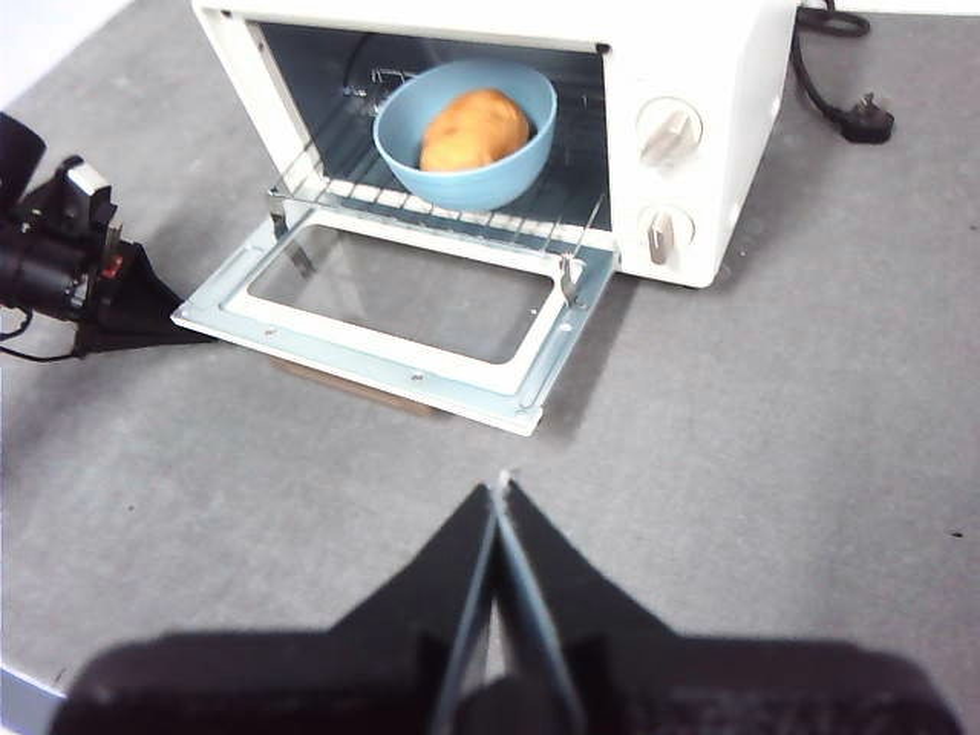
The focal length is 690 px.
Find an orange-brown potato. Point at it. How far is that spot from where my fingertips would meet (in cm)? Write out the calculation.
Where the fingertips would meet: at (501, 498), depth ~ 13.4 cm
Orange-brown potato: at (481, 129), depth ~ 43.5 cm
Ahead = object depth - fingertip depth = 43.5 - 13.4 = 30.1 cm
Right of the fingertips ~ -1.3 cm
Down from the fingertips ~ -17.4 cm
Distance = sqrt(ahead**2 + right**2 + down**2) = sqrt(30.1**2 + (-1.3)**2 + (-17.4)**2) = 34.8 cm
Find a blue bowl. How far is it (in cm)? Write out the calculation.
Location: (478, 190)
Opposite edges: (374, 135), (553, 135)
Span in the image = 553 - 374 = 179 px
Physical span ~ 11.6 cm
Distance from the camera = focal length * physical span / span in the image = 690 * 11.6 / 179 = 44.7 cm
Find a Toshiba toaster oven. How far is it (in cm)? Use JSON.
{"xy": [454, 310], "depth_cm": 54.3}
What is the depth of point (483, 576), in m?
0.101
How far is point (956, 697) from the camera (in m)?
0.338
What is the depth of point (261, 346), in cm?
47.9
